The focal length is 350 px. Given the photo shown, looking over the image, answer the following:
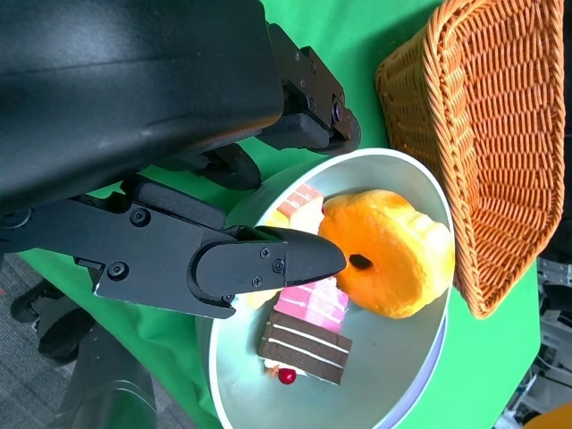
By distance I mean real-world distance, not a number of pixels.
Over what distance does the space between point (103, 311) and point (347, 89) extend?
0.256 meters

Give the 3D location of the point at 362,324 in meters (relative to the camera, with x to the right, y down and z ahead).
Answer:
(0.057, 0.089, 0.287)

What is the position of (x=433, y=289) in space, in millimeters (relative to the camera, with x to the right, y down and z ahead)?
(89, 46, 220)

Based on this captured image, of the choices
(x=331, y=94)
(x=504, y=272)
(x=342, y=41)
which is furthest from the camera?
(x=504, y=272)

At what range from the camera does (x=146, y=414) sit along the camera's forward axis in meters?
0.396

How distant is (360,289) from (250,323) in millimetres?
86

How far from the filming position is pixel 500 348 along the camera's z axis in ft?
1.991

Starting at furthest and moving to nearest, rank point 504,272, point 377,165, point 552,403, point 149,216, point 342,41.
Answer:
1. point 552,403
2. point 504,272
3. point 342,41
4. point 377,165
5. point 149,216

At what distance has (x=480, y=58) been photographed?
367mm

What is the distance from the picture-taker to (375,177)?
245 millimetres

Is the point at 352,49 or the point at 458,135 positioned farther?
the point at 458,135

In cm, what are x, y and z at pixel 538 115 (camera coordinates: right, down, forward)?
(26.1, -10.6, 36.8)

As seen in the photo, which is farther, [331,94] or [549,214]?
[549,214]

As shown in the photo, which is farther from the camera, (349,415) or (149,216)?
(349,415)

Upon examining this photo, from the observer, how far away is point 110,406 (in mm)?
375

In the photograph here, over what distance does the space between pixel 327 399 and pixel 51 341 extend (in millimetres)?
464

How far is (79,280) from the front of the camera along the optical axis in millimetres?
219

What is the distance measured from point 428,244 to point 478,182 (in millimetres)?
278

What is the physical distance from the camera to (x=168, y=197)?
0.094m

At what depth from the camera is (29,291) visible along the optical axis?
2.453 feet

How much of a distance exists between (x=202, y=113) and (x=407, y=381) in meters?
0.247

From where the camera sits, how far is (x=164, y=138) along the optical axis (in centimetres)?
6.3

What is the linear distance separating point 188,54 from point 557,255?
3.822ft
